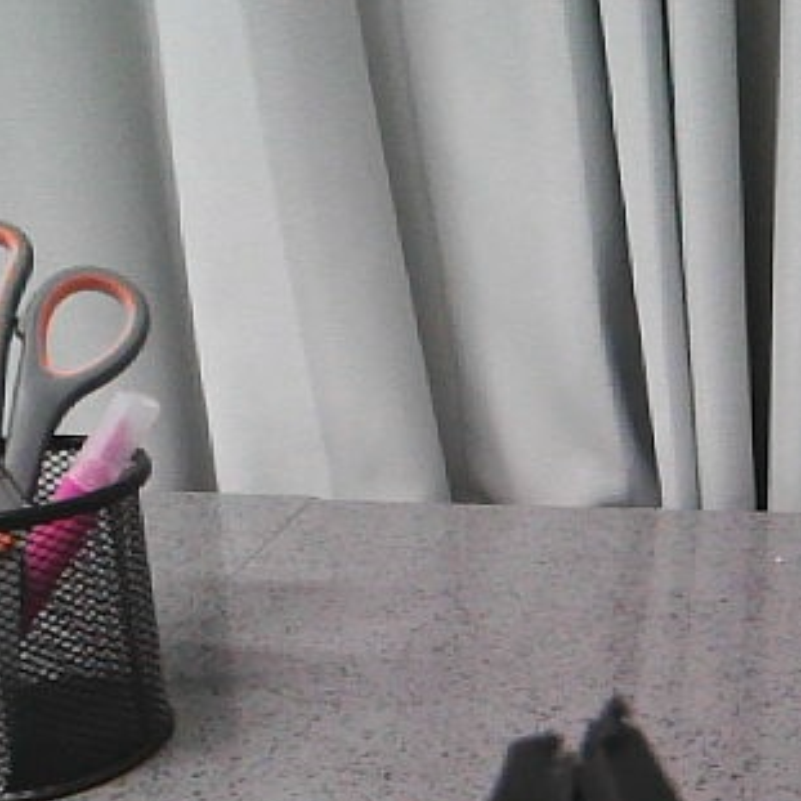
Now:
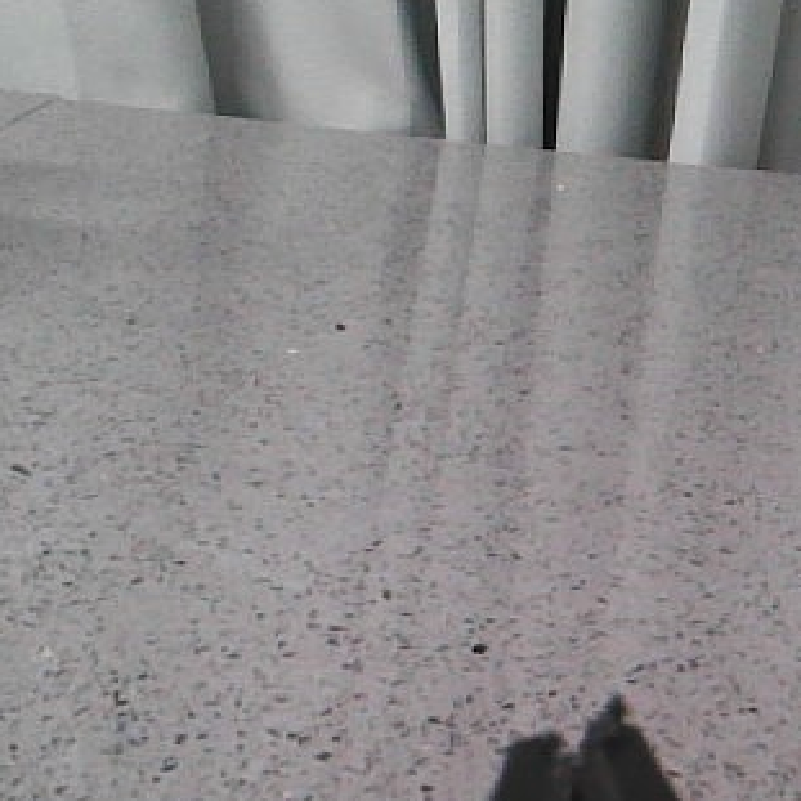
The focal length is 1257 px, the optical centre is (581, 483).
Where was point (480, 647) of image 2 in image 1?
out of view
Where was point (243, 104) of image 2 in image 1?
[476, 486]
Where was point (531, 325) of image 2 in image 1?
[764, 749]
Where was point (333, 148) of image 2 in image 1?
[559, 531]
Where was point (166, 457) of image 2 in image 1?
out of view
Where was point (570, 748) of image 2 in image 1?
on the gripper
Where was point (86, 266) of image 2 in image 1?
[344, 706]
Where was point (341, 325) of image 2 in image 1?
hidden
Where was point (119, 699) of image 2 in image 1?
out of view
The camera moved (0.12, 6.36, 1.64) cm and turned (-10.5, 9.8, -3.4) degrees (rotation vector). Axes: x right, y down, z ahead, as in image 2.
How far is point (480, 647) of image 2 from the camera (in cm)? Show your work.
Same point in image 1: out of view, so can't triangulate
Depth by eye ≈ 25.7 cm
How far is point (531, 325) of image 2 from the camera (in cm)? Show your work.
Same point in image 1: (764, 749)
Lens distortion: small
Without the rotation = (764, 749) rotated by (10.5, -9.8, 3.4) degrees = (537, 517)
Parallax in y = 517 − 325 = 192 px
Pixels from centre = 517 − 483 = 34 px
Depth = (focal length × move down − pixels from centre × move ahead) / parallax = (1257 × 6.36 − 34 × 1.64) / 192 = (7994.52 − 55.76) / 192 = 7938.76 / 192 = 41.3 cm
